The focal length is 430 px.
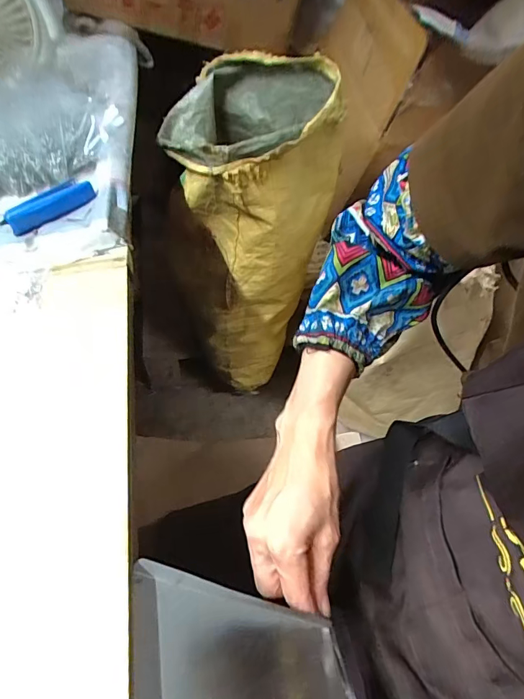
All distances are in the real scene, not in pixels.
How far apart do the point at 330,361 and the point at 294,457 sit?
83 millimetres

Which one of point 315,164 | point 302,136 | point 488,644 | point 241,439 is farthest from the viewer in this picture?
point 241,439

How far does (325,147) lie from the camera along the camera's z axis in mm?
742

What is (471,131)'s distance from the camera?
257 millimetres

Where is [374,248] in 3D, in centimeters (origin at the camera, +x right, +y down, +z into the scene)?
(9.4, -8.5, 36.4)

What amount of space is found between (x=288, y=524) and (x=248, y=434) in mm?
838

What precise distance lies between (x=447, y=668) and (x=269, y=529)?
188 mm

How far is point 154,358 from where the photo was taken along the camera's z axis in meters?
1.135

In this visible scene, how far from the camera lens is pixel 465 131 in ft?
0.853

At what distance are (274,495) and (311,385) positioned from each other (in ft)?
0.303

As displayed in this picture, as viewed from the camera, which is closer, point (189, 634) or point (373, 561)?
point (189, 634)

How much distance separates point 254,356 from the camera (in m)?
1.065

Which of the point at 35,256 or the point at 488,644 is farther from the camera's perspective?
the point at 35,256

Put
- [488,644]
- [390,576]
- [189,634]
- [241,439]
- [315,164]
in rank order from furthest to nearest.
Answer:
1. [241,439]
2. [315,164]
3. [390,576]
4. [488,644]
5. [189,634]

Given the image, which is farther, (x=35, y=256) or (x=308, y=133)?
(x=308, y=133)

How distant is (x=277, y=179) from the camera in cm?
70.3

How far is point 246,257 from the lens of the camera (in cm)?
82.7

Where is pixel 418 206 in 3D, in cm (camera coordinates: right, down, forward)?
(10.9, -10.0, 30.4)

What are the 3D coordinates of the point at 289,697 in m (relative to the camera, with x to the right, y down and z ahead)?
(0.017, 0.213, 0.266)

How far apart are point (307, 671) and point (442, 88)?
981 millimetres

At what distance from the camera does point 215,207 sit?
0.763m

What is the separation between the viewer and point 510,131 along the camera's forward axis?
0.234m

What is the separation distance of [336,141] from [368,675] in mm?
749
